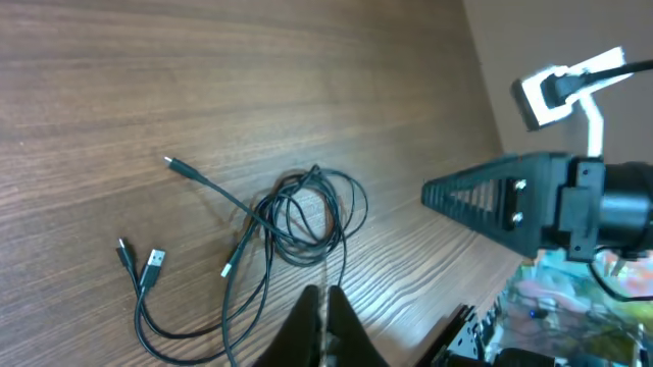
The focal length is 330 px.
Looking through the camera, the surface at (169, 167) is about 29.4cm away.
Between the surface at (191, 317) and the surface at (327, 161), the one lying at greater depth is the surface at (327, 161).
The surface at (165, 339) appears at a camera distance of 27.2cm.
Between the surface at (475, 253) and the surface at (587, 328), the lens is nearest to the surface at (475, 253).
